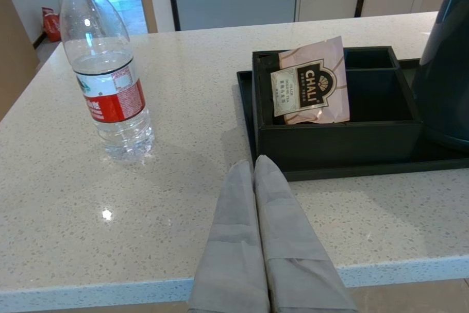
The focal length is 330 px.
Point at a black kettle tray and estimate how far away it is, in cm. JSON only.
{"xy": [433, 158], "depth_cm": 38.2}
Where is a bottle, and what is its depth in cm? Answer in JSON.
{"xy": [94, 31], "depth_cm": 28.9}
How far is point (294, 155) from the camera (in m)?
0.356
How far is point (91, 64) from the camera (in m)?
0.305
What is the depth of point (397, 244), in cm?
30.9
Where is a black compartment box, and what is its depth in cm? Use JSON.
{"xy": [373, 139], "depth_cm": 34.0}
